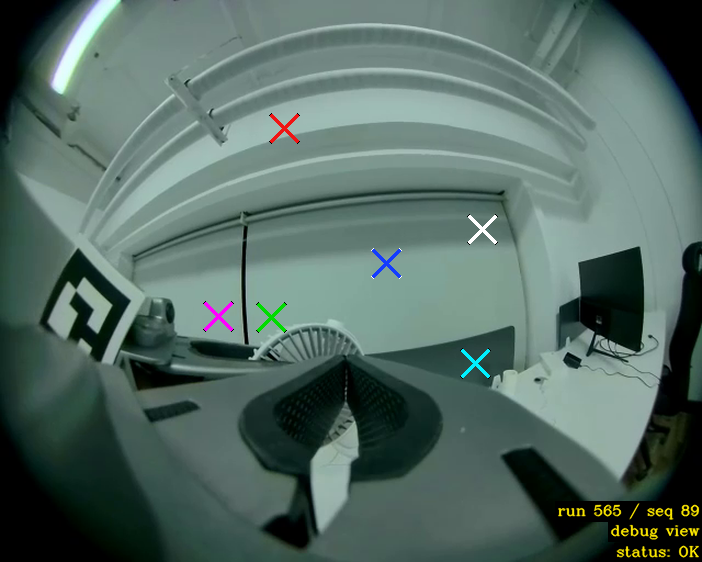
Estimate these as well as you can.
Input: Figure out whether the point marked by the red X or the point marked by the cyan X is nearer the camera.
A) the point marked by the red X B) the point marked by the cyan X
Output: B
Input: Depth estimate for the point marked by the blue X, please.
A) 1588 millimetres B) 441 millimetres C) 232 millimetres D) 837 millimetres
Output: D
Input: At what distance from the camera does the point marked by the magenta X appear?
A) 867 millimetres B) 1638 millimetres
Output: A
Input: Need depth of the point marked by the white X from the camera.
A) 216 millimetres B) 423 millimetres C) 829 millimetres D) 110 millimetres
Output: C
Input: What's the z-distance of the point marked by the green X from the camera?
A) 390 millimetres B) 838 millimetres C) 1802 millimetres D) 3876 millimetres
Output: B
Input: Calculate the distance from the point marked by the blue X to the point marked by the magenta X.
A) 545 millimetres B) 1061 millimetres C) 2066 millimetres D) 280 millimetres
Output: B
